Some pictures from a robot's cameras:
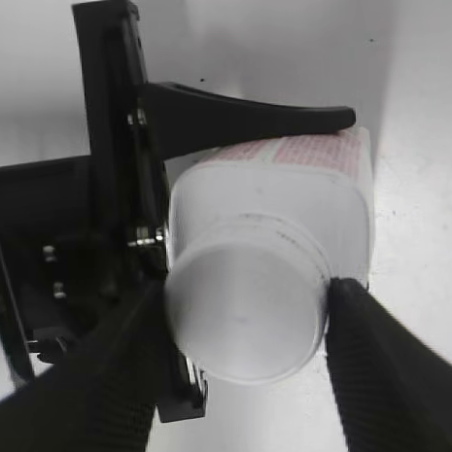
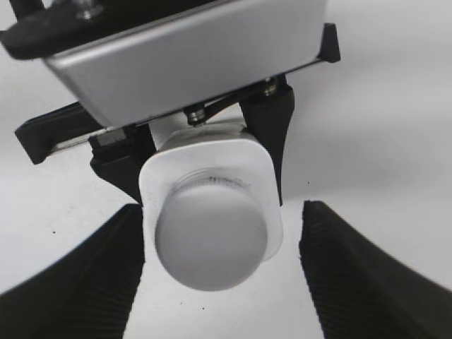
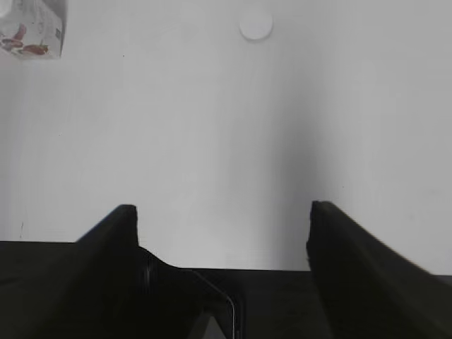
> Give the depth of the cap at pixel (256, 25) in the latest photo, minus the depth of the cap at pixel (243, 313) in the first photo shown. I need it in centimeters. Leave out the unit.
29.9
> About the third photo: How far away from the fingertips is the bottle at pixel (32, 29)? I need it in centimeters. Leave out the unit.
36.2
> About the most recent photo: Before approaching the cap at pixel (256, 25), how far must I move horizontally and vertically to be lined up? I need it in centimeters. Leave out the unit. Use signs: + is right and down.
4.4, -4.4
